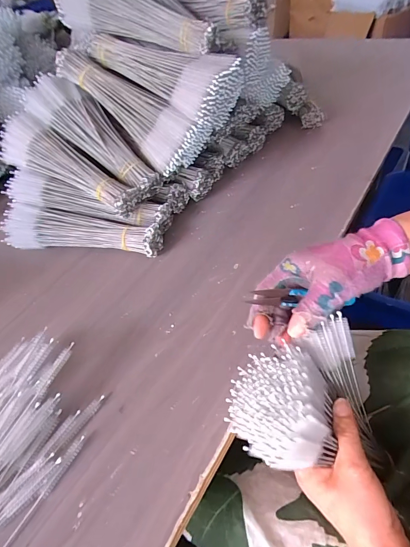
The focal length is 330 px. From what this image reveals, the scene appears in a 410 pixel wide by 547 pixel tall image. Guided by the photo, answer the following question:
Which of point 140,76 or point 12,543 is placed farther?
point 140,76

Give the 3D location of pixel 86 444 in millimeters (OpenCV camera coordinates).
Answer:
(-113, 163, 317)

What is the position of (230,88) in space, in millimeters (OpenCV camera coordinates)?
(36, -258, 451)

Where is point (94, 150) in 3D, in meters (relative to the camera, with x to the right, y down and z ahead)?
(-0.166, -0.185, 0.492)

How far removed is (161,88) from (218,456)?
1.512 feet

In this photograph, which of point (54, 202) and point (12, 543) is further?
point (54, 202)

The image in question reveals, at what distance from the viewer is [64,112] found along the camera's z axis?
0.496 m

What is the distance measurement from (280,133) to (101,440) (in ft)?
1.913

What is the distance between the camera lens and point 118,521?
275mm

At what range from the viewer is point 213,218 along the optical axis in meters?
0.504

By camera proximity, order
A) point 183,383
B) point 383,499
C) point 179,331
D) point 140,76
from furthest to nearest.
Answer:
point 140,76, point 179,331, point 183,383, point 383,499

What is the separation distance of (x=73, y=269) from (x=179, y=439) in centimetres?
28.8

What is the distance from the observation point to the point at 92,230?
1.584 feet

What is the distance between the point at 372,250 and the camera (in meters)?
0.280

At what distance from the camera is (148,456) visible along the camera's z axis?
0.303m

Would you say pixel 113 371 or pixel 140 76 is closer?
pixel 113 371

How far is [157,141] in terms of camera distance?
18.02 inches

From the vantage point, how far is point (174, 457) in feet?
0.984

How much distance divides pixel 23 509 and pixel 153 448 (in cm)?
11.6

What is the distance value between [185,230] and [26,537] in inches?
14.91

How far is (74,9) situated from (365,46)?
0.758 m

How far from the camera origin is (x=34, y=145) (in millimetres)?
493

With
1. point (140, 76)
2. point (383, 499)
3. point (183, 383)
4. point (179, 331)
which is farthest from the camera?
point (140, 76)
